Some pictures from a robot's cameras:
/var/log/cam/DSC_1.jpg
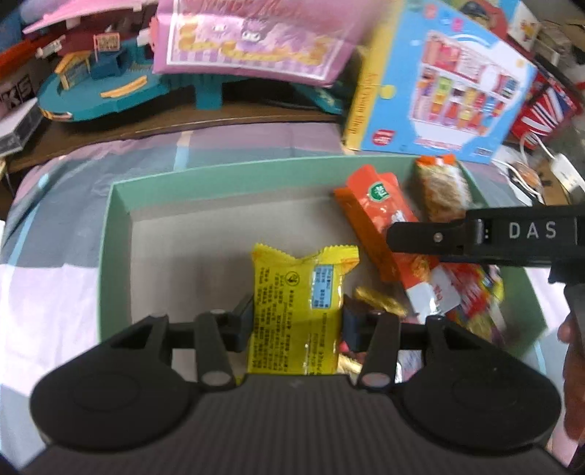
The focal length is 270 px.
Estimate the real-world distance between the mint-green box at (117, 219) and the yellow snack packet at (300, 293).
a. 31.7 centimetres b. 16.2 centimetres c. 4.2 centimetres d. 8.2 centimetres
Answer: b.
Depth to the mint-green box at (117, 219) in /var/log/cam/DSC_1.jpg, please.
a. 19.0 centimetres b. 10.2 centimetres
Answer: a.
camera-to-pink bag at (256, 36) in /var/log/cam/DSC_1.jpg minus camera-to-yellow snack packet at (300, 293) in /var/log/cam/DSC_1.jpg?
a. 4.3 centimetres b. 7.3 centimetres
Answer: b.
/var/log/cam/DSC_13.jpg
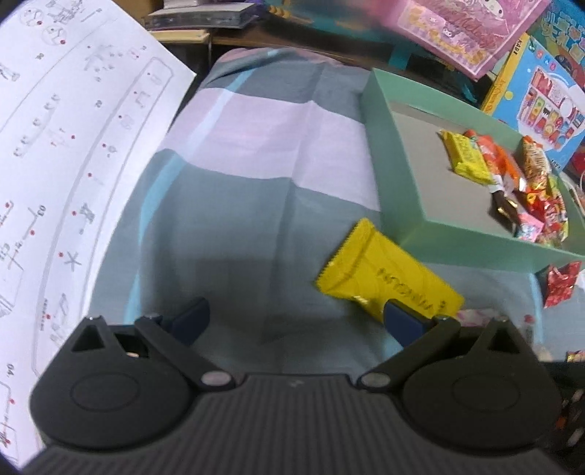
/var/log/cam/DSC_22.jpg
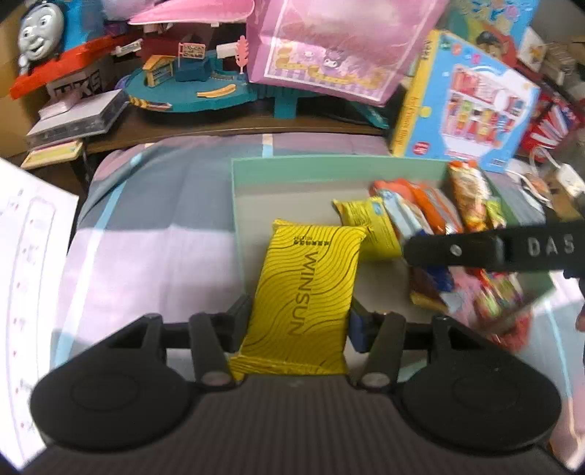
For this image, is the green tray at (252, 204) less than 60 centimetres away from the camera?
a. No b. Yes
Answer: b.
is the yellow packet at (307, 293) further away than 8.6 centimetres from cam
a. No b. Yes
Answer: b.
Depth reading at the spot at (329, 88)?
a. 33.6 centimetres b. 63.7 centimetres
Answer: a.
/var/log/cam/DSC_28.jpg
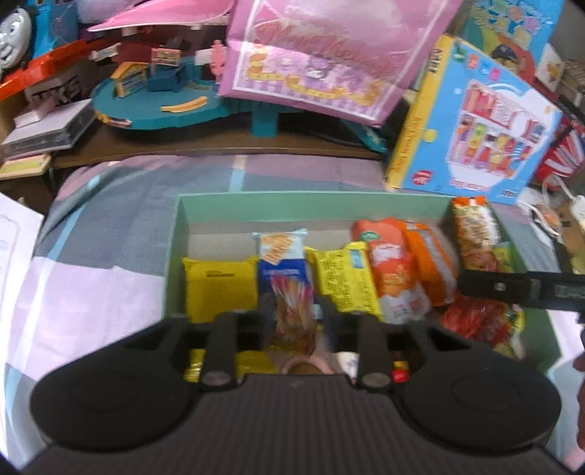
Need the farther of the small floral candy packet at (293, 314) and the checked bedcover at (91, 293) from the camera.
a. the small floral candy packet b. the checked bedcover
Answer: b.
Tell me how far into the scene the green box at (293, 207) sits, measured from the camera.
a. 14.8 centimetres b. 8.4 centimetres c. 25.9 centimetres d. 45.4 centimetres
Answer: c.
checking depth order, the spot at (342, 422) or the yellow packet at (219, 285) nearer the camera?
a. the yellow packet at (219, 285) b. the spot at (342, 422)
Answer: b.
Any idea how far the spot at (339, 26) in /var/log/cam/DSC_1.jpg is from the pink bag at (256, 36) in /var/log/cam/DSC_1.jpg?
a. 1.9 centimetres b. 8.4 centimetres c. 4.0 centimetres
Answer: b.
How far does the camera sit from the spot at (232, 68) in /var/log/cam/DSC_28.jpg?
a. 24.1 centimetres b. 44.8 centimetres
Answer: a.
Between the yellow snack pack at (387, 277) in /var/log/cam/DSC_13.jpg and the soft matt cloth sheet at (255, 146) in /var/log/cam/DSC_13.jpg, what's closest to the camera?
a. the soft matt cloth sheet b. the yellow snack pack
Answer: b.
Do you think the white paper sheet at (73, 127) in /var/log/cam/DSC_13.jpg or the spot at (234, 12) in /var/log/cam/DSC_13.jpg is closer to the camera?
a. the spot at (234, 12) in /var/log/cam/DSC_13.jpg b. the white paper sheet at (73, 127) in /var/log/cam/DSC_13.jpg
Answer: b.
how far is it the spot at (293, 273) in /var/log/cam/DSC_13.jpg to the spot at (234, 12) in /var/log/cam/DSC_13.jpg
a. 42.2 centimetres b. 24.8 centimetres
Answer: a.
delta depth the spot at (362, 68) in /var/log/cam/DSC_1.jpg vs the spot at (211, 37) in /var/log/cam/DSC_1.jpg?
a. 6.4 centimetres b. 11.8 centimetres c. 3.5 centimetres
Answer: a.
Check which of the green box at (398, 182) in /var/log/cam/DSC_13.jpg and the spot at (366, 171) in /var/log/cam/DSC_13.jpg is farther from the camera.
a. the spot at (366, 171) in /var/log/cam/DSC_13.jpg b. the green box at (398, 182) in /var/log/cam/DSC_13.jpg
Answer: a.
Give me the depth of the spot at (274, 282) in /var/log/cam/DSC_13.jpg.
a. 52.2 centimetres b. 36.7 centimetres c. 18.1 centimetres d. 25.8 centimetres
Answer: c.
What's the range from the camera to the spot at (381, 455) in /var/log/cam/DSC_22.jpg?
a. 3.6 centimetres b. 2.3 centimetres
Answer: a.
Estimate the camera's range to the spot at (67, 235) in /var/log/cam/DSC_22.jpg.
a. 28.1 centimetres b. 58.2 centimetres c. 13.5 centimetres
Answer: a.
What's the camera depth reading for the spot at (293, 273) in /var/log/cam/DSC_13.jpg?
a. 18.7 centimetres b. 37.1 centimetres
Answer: a.
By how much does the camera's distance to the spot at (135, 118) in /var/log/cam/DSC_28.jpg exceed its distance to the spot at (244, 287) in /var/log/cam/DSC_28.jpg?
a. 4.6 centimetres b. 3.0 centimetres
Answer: a.
